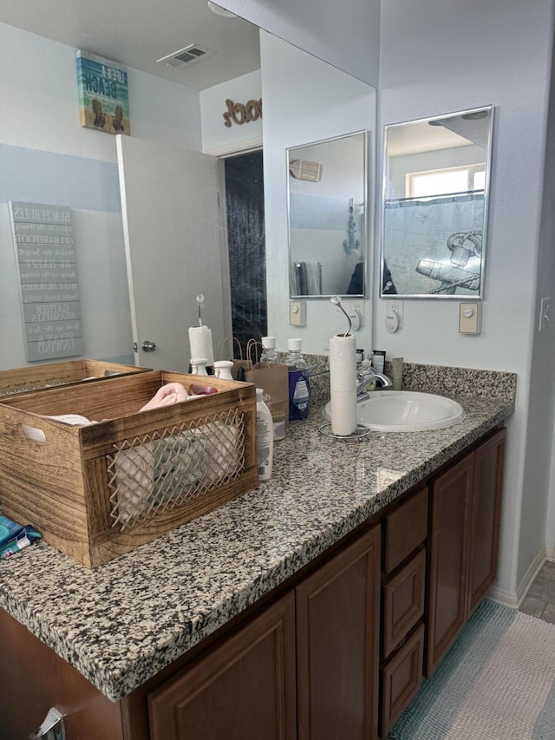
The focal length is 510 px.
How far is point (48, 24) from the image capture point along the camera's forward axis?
3.39 ft

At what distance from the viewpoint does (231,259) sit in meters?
1.52

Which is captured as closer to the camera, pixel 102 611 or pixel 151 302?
pixel 102 611

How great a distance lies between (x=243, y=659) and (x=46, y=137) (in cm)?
105

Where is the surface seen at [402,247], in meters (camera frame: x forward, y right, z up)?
(2.11, 0.52, 0.50)

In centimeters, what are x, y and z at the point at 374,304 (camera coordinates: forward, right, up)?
(222, 42, 28)

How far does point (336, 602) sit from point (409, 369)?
4.19ft

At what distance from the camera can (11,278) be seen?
3.32ft

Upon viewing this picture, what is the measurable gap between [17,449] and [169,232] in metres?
0.65

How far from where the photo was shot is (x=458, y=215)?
6.43 ft

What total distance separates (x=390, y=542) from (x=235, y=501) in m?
0.42

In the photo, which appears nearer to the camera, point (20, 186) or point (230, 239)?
point (20, 186)

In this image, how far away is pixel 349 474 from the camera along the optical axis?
1.28 m

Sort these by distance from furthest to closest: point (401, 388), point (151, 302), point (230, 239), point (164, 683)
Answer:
point (401, 388)
point (230, 239)
point (151, 302)
point (164, 683)

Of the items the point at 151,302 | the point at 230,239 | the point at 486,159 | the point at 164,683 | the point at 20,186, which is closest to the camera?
the point at 164,683

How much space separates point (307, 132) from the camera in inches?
73.4

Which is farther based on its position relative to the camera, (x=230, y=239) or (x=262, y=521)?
(x=230, y=239)

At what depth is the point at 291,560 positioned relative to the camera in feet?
2.96

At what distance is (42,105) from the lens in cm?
102

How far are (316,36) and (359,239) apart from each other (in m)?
0.74

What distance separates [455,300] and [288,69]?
1.03 metres

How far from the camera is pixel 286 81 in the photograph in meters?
1.71

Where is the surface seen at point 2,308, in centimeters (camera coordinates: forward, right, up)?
(101, -54, 12)
